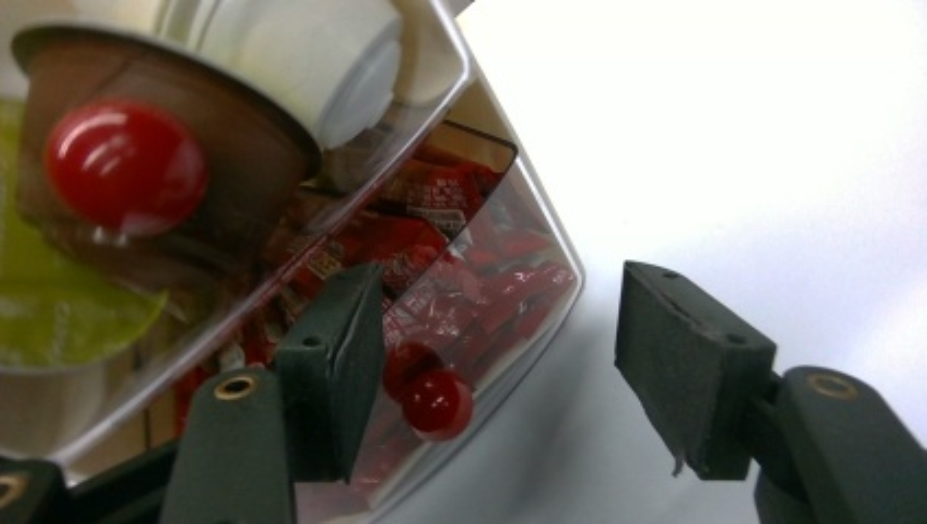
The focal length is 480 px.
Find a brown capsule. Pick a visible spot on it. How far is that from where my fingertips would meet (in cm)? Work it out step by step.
Where the fingertips would meet: at (504, 293), depth ~ 11.4 cm
Brown capsule: at (250, 167), depth ~ 8.2 cm
Forward = object depth - fingertip depth = 8.2 - 11.4 = -3.2 cm
Right of the fingertips ~ -4.7 cm
Down from the fingertips ~ -2.4 cm
Straight-line distance = sqrt(forward**2 + right**2 + down**2) = sqrt((-3.2)**2 + (-4.7)**2 + (-2.4)**2) = 6.2 cm
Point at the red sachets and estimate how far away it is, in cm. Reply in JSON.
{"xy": [438, 256], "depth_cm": 12.5}
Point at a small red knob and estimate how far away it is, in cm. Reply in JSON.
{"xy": [438, 400], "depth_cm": 11.3}
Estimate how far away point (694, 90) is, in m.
0.22
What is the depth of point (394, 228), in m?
0.14
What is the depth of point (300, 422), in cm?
6.9
